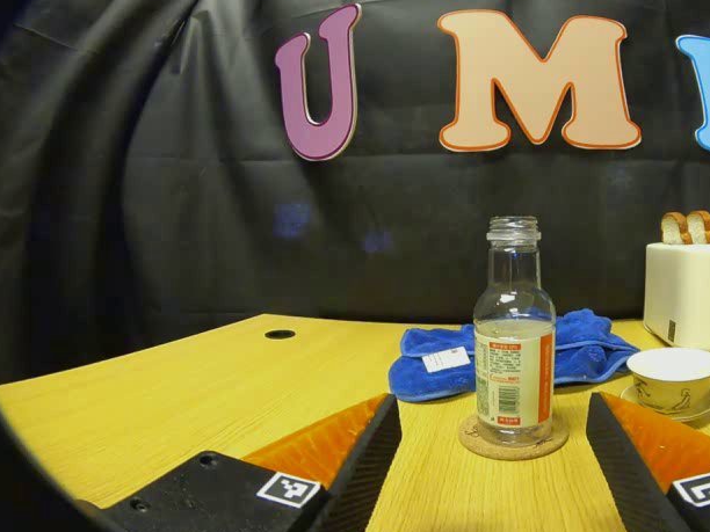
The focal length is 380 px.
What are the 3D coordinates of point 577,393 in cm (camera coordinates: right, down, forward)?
(21.7, 16.0, 31.6)

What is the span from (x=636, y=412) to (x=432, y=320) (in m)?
0.58

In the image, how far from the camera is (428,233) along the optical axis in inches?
24.89

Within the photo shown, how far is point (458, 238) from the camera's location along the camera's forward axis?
0.61 metres

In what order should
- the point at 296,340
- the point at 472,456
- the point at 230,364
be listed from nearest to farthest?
the point at 472,456, the point at 230,364, the point at 296,340

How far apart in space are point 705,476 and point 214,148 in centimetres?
91.3

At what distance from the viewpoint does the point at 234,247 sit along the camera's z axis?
2.612 feet

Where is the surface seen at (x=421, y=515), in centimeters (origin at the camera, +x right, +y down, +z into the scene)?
(2.2, 18.4, 19.0)

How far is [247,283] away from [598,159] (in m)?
0.74

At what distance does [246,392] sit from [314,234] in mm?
395

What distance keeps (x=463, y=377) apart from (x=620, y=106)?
54.5 centimetres

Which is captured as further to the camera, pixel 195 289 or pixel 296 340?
pixel 195 289

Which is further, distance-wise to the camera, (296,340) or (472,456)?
(296,340)

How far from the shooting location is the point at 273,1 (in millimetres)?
690

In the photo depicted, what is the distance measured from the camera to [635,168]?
17.93 inches

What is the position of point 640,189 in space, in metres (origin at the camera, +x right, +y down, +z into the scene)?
(0.456, -0.142, 0.458)

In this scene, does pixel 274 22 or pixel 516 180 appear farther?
pixel 274 22

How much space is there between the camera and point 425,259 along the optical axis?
648 millimetres

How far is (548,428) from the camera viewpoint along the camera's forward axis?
0.785 feet

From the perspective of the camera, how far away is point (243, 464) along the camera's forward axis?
0.312 ft

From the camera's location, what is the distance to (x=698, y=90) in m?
0.37

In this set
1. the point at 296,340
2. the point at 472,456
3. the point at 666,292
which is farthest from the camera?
the point at 296,340

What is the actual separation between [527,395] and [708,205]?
1.773 ft
